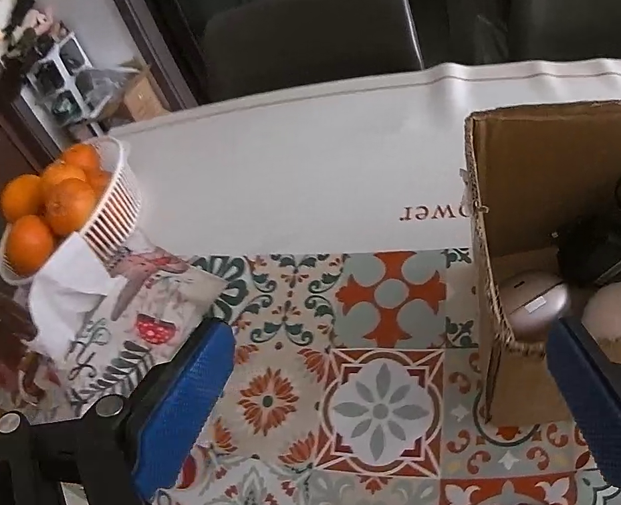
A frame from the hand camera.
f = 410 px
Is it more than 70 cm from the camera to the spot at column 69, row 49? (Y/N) Y.
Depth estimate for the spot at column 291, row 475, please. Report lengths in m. 0.285 m.
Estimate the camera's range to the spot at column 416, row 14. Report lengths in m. 2.089 m.
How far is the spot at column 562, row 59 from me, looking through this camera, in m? 0.559 m.
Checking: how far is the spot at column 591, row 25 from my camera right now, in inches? 19.8 in.
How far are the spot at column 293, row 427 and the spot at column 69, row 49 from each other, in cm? 188.9 cm.
